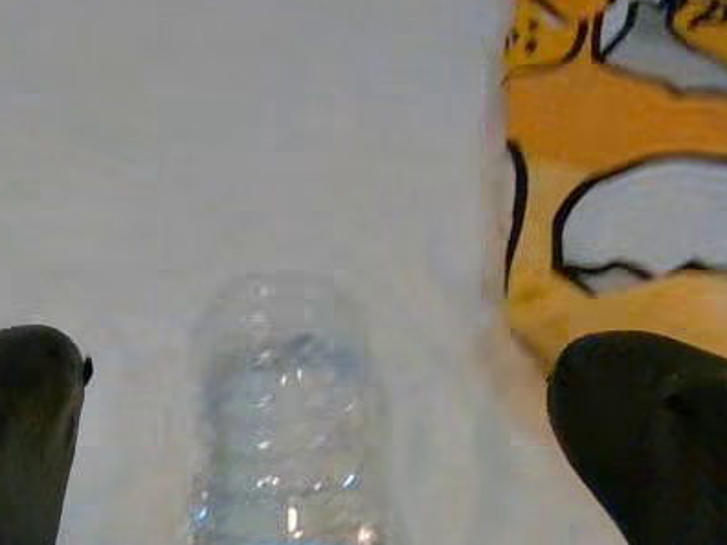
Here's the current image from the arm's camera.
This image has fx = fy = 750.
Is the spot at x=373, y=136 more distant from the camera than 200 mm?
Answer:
Yes.
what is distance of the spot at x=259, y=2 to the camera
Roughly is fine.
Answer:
542 mm.
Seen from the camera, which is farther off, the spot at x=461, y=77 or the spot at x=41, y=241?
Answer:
The spot at x=461, y=77.
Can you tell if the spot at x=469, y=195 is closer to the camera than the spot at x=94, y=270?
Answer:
No.
